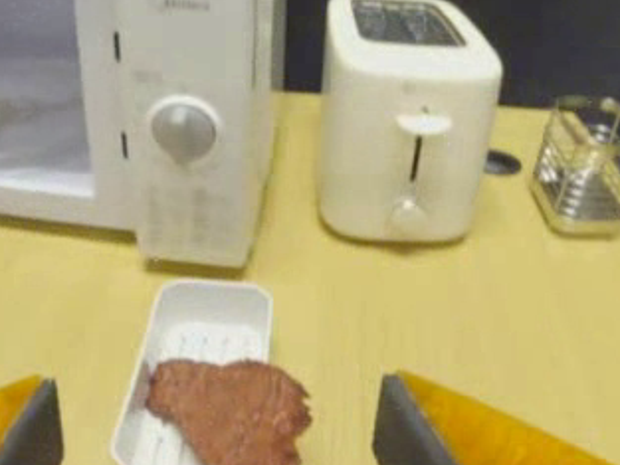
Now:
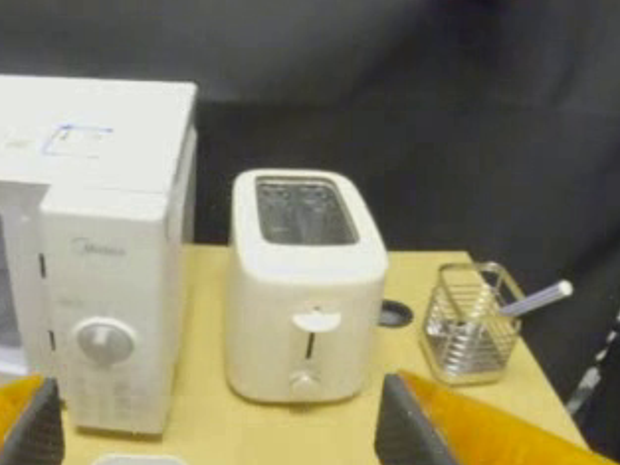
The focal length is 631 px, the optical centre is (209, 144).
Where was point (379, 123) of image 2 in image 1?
out of view
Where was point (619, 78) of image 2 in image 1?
out of view
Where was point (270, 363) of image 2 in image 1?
[370, 180]
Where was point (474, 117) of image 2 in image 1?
out of view
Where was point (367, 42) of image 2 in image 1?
out of view
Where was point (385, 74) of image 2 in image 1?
out of view
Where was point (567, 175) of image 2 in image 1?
out of view
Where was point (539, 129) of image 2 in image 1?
out of view
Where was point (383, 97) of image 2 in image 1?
out of view
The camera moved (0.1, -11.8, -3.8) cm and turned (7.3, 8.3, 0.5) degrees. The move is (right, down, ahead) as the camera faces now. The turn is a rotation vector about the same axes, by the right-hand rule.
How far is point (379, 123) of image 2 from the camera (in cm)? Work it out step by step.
Match in image 1: out of view, so can't triangulate
Depth ≈ 85.9 cm
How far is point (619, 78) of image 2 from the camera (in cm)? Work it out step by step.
Match in image 1: out of view, so can't triangulate
Depth ≈ 79.7 cm
